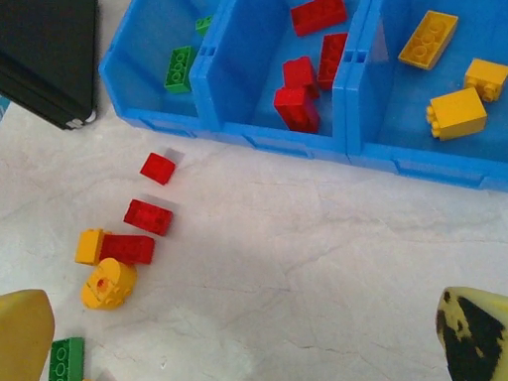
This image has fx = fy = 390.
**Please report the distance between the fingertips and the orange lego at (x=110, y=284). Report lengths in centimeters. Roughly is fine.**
about 40 cm

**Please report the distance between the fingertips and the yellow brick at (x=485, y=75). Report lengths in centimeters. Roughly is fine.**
about 36 cm

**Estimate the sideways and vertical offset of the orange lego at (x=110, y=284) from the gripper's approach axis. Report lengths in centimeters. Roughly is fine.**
left by 15 cm and down by 25 cm

